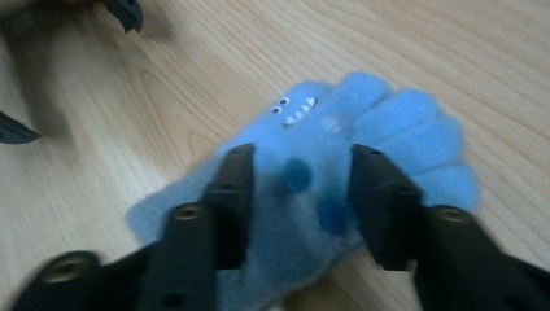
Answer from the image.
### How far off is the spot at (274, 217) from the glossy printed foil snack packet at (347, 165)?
not in view

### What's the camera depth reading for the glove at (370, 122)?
10.4 cm

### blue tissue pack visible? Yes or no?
no

